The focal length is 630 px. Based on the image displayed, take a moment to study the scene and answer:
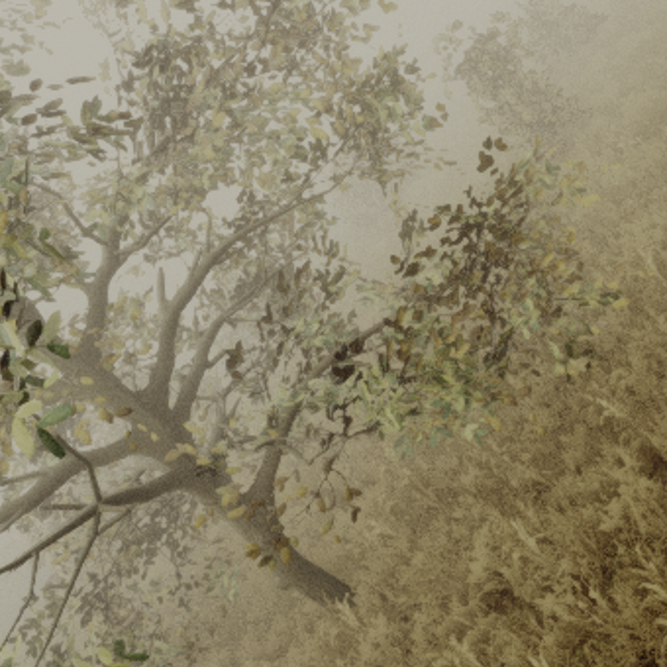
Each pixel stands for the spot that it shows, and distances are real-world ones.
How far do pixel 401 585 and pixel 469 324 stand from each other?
146 inches

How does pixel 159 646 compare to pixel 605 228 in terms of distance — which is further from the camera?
pixel 159 646

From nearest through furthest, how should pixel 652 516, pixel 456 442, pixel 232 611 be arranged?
pixel 652 516, pixel 456 442, pixel 232 611

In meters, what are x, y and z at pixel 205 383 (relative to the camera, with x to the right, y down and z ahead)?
(-3.79, 1.30, 21.05)

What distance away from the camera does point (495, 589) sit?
5786 millimetres

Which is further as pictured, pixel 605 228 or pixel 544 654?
pixel 605 228

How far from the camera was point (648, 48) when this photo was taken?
10470mm

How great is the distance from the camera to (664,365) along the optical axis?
481 centimetres

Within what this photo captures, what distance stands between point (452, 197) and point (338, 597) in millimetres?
10616

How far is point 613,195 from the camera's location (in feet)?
24.4

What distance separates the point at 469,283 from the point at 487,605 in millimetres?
2793

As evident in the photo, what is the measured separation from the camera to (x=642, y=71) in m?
10.2

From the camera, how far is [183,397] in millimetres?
6757

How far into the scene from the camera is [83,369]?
20.6 ft

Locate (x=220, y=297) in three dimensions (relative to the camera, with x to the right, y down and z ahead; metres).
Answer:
(-1.35, -0.54, 8.27)

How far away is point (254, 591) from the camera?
30.9 feet

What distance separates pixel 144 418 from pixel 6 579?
3086cm

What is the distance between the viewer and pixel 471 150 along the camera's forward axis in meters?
17.4

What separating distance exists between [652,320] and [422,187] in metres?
15.0

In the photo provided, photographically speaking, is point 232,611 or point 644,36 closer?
point 232,611

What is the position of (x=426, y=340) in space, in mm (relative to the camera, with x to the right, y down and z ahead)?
(779, 18, 5054)

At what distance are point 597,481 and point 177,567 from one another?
568 cm

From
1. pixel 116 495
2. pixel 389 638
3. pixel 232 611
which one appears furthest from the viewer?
pixel 232 611
